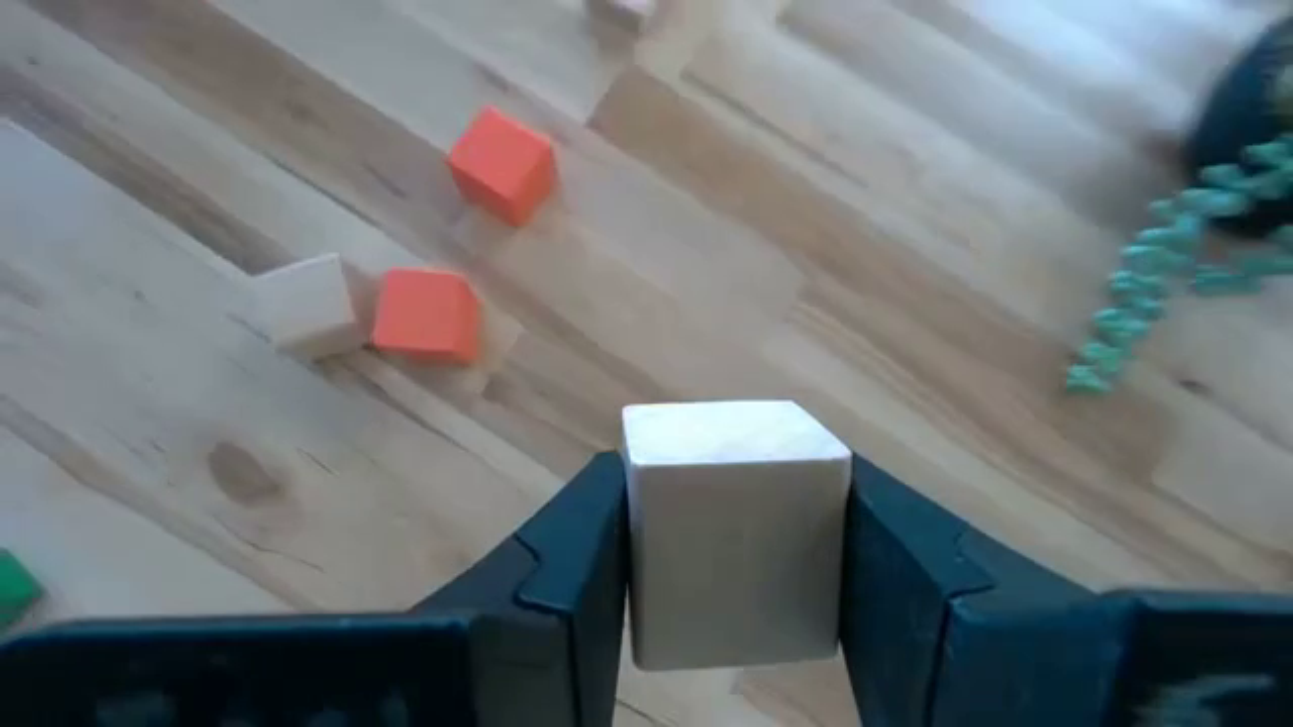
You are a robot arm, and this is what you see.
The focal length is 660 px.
is the red-orange cube at pixel (500, 158) thinner than 0.08 meters across yes
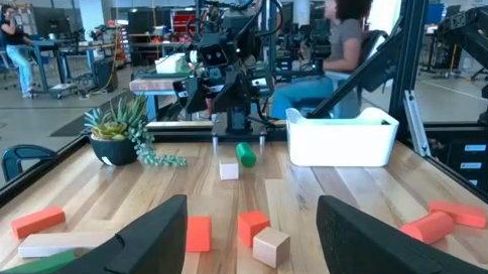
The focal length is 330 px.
is the tan cube at pixel (270, 239) thinner than 0.09 meters across yes
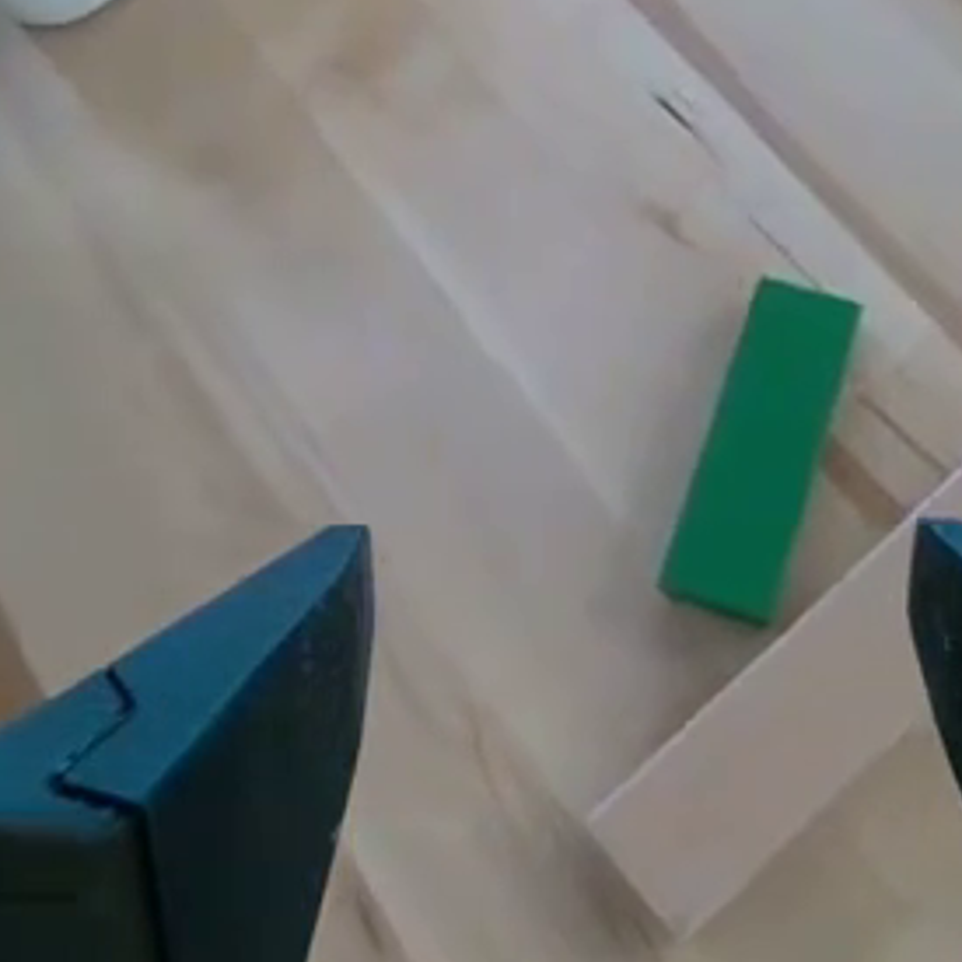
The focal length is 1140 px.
is the green block at pixel (753, 470) thinner than 0.01 meters across no
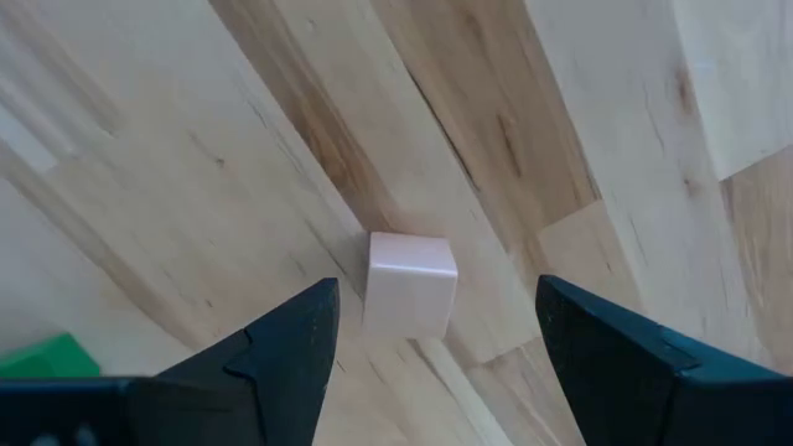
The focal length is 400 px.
is the cube at pixel (411, 285) thinner than 0.012 meters across no
